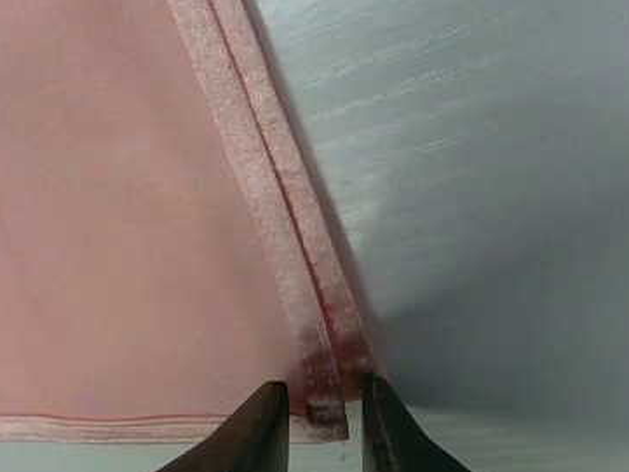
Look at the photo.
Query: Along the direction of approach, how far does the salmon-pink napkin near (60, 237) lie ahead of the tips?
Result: 3.6 cm
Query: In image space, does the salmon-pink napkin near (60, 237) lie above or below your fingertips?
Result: Above
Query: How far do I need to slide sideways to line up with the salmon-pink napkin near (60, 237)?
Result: Left 6.2 cm
